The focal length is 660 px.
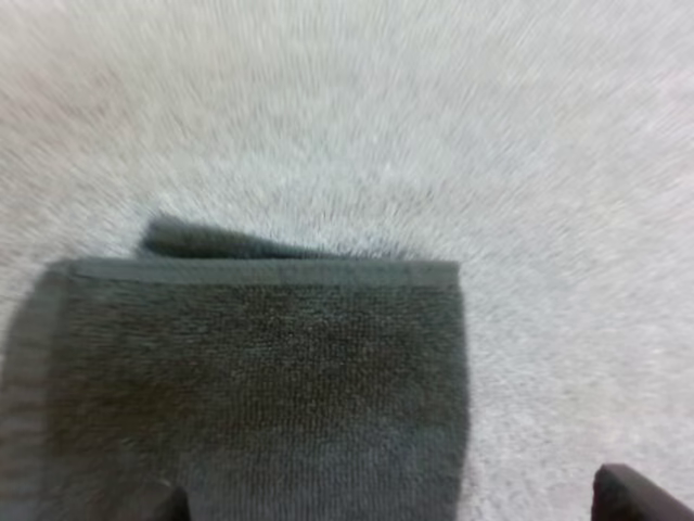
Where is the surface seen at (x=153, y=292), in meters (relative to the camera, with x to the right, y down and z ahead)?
(-0.073, 0.007, 0.235)

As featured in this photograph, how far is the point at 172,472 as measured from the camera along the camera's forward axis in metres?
0.219

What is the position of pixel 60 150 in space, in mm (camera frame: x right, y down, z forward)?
(-108, -44, 239)

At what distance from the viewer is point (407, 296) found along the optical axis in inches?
9.65

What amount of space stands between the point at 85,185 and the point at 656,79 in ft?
0.739

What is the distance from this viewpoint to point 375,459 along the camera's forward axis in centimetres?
23.8

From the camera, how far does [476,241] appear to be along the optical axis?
25.7 centimetres

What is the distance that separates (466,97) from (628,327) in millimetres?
111

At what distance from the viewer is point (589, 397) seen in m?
0.258

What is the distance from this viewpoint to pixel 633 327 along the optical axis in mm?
264

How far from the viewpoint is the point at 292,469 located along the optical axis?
235mm

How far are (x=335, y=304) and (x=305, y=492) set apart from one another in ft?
0.219

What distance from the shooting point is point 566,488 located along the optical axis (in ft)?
0.836

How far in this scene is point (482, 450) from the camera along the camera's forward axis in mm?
250

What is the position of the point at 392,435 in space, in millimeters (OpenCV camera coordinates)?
(11, 59, 240)

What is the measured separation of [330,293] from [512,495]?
4.06 inches

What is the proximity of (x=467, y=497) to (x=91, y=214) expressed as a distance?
0.172m

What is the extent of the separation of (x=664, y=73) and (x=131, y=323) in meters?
0.229
